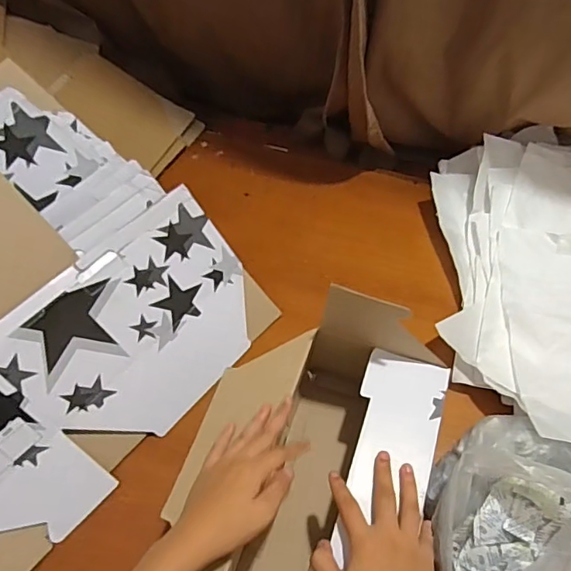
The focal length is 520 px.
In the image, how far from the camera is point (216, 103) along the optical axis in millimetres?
1009

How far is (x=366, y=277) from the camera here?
72.1 centimetres

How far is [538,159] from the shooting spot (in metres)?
0.736

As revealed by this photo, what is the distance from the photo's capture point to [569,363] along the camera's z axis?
584 millimetres

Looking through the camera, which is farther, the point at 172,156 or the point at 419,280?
the point at 172,156

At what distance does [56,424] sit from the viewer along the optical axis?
550 millimetres

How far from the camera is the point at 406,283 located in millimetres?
705

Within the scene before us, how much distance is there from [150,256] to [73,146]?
0.155 meters

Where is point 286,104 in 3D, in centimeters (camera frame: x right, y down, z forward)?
(0.5, -31.1, 94.1)

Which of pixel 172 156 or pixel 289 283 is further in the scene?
pixel 172 156

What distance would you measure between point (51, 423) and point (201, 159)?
478 mm

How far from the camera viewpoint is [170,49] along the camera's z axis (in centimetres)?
91.9

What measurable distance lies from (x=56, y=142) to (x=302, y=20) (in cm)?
38.0

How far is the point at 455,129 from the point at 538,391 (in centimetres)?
43.7

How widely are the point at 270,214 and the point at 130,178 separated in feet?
0.752

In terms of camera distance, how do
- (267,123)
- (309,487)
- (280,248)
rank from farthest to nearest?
1. (267,123)
2. (280,248)
3. (309,487)

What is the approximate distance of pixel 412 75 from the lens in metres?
0.739

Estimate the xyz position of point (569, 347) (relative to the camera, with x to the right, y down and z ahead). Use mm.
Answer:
(350, 75, 600)

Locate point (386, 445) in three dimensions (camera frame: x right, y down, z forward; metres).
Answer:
(0.097, 0.153, 0.473)

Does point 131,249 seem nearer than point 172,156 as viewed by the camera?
Yes

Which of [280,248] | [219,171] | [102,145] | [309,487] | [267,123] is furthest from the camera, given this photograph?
[267,123]

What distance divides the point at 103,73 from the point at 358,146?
41.9 centimetres

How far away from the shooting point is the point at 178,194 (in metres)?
0.629
